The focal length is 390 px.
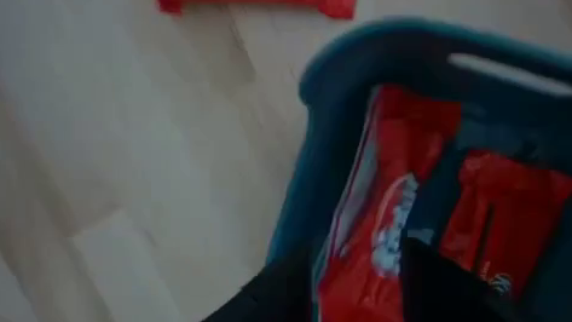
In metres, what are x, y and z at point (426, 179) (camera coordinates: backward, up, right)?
(-0.125, -0.006, 0.046)

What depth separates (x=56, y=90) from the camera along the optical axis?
20.1cm

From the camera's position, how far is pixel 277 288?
0.073m

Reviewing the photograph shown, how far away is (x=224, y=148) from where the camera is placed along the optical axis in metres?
0.176

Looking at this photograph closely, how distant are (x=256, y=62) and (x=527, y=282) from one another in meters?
0.129

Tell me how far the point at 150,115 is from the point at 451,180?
134 mm

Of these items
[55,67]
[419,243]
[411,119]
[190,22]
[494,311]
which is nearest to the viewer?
[494,311]

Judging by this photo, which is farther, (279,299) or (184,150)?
(184,150)

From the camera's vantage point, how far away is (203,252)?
0.186 metres

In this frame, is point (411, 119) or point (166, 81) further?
point (166, 81)

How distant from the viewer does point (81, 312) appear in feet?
0.709

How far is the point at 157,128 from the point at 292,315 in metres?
0.138

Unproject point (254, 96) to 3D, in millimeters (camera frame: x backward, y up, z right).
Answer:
(-169, 27, -13)

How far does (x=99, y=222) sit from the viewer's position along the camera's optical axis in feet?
0.668

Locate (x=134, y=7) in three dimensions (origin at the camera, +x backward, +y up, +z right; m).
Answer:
(-0.181, 0.067, -0.066)

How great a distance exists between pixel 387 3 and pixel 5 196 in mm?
219

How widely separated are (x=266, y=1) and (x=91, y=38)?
0.089m

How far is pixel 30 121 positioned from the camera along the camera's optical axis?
0.684 feet

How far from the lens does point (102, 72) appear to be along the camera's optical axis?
191 mm

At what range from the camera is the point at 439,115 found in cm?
12.3

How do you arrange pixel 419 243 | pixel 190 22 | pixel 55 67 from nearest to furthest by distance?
pixel 419 243 < pixel 190 22 < pixel 55 67

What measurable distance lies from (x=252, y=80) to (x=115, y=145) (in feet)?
0.253

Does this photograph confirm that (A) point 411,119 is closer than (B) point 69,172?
Yes
